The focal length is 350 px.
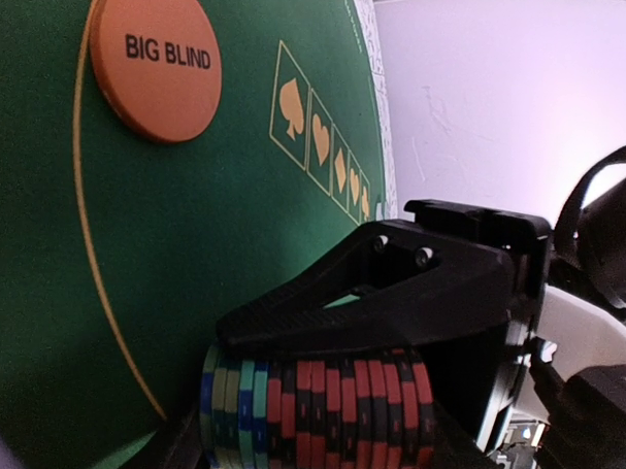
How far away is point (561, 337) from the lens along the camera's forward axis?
9.6 cm

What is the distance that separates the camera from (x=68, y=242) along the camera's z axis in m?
0.06

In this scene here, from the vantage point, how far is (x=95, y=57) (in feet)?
0.19

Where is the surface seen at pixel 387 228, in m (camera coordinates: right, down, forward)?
(0.026, -0.002, 0.121)

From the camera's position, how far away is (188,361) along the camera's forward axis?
91 mm

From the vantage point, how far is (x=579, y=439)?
6.2 cm

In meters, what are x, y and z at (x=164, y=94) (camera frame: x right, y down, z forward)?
(-0.038, -0.035, 0.079)

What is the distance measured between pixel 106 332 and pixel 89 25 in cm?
6.8

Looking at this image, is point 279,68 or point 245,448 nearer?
point 245,448

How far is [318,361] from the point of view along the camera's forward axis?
81mm

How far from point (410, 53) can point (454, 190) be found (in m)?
0.28

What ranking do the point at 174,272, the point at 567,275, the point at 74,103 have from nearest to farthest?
the point at 74,103 < the point at 174,272 < the point at 567,275

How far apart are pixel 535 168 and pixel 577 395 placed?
2.157 ft

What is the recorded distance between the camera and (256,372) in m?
0.08

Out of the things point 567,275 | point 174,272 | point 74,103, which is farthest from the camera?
point 567,275

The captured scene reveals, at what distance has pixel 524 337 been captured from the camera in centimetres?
10.0

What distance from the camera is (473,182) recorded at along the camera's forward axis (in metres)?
0.64

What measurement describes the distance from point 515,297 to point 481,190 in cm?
61.1

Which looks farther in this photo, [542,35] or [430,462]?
[542,35]

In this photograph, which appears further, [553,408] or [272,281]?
[272,281]

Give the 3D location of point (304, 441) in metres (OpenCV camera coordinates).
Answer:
(-0.002, 0.044, 0.067)

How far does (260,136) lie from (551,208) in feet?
2.22

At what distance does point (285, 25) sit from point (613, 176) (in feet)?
2.32
